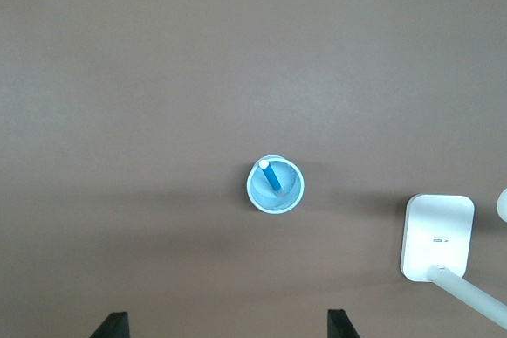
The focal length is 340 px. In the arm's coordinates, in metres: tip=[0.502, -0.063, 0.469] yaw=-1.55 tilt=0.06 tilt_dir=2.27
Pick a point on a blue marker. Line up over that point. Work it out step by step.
Blue marker: pixel (264, 166)
Going straight down, the gripper lands at: (252, 194)
Offset right in the picture ≈ 0.021 m
Offset up in the picture ≈ 0.045 m
Picture right, in the arm's axes = (cos(yaw), sin(yaw)) = (cos(-1.55), sin(-1.55)) = (0.021, -1.000)
Picture up, in the arm's axes = (-sin(yaw), cos(yaw)) = (1.000, 0.021)
Move = offset right · picture right + offset up · picture up = 0.021 · (0.021, -1.000) + 0.045 · (1.000, 0.021) = (0.045, -0.020) m
Goal = tip + move = (0.502, -0.063) + (0.045, -0.020) = (0.547, -0.083) m
Distance to move = √(0.045² + (-0.020)²) = 0.049 m
Lined up already (within 0.02 m)? 0.049 ≥ 0.02, so no
